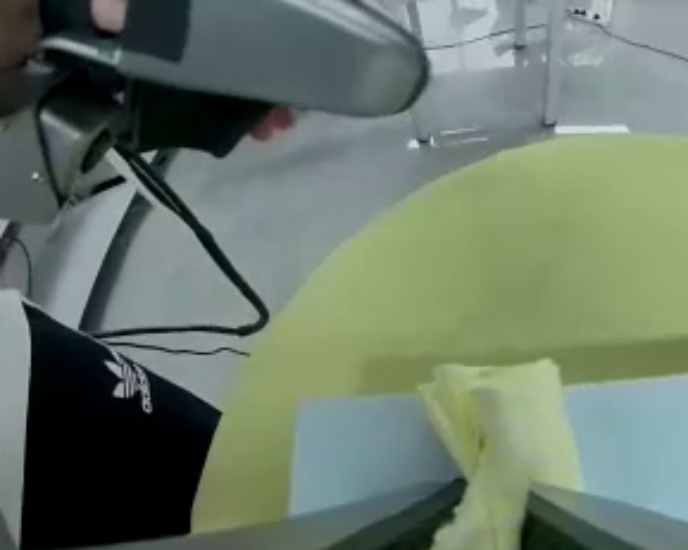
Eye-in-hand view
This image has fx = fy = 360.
closer: the point at (679, 489) or the point at (417, 210):
The point at (679, 489)
lens-to-point at (615, 160) distance:
19.8 centimetres
camera-to-point at (253, 501) distance:
18.7 centimetres
the point at (365, 351) z distance from camera:
20.4 centimetres
